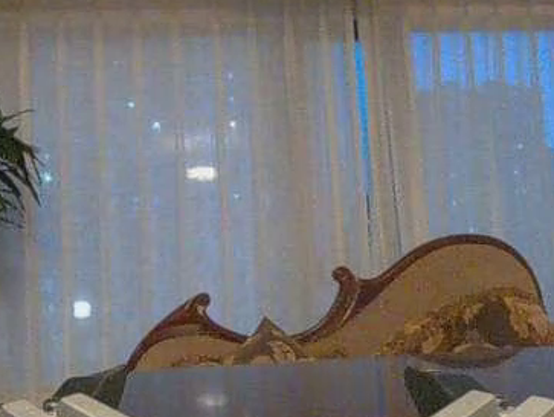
Seen from the camera, the point at (412, 177) lies at a depth of 320 cm.
Measured from the camera, the point at (35, 232) is 288 cm away.
The depth of the point at (260, 150) is 310 cm.
The point at (109, 280) has a depth from the camera of 292 cm.
